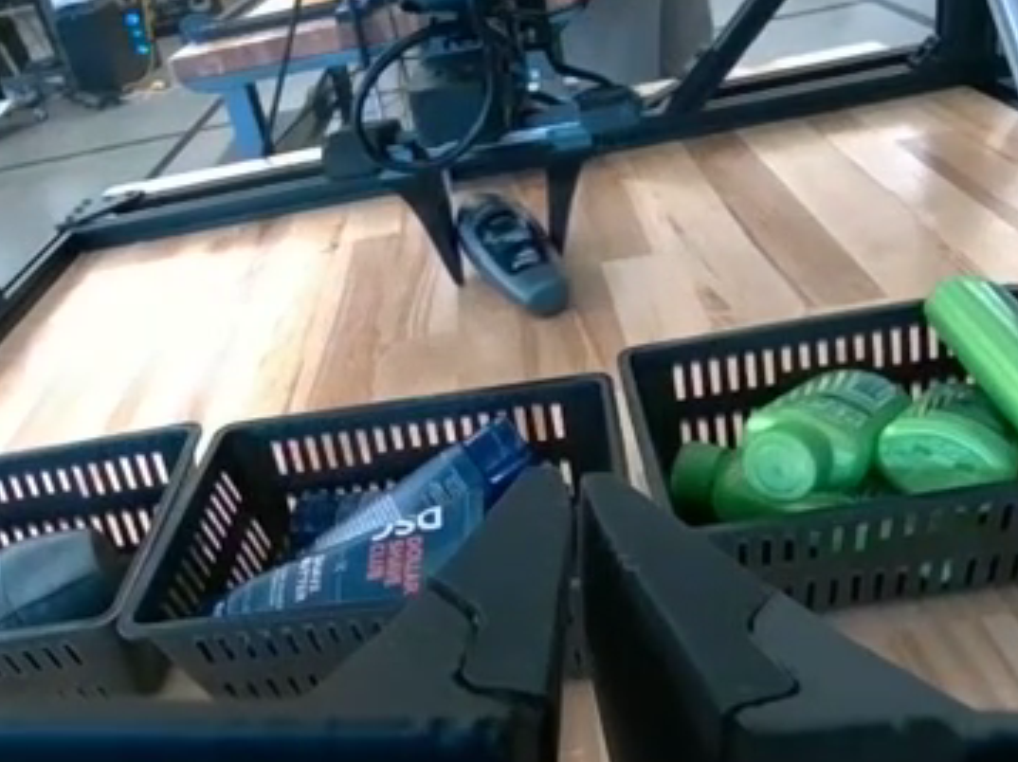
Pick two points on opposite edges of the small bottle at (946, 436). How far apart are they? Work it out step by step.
Physical size ≈ 4.0 cm
Edge pixels: (880, 445), (1007, 428)
Size in pixels = √((1007 - 880)² + (445 - 428)²) = 128 px
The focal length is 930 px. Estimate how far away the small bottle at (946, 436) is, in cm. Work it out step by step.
Distance = focal length × physical size / size in pixels = 930 × 4.0 / 128 = 29.1 cm
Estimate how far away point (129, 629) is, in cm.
27.9
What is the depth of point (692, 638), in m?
0.067
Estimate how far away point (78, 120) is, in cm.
518.2
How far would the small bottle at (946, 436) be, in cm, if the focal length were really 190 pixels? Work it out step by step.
Distance = focal length × physical size / size in pixels = 190 × 4.0 / 128 = 5.9 cm
